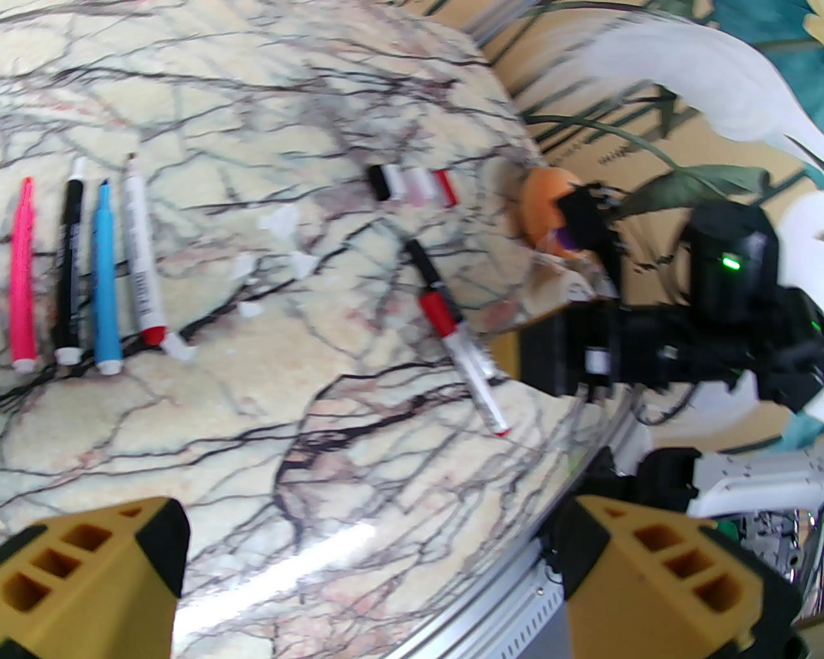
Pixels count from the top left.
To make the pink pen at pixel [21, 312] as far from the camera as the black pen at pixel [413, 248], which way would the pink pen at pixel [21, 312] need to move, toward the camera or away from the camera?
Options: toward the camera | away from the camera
away from the camera
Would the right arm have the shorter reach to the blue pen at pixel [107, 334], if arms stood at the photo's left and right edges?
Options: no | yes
no
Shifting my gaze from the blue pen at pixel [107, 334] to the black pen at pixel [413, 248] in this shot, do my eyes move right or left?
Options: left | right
right
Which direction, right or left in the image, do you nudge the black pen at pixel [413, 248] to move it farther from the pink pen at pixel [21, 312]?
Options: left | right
right
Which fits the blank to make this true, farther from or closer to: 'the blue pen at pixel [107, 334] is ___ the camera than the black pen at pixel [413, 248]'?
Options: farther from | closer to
closer to
